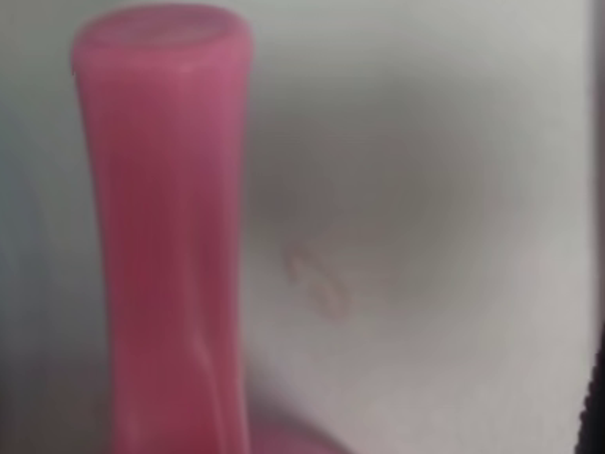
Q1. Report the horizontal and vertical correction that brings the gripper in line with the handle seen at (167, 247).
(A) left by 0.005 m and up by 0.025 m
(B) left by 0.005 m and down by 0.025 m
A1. (A)

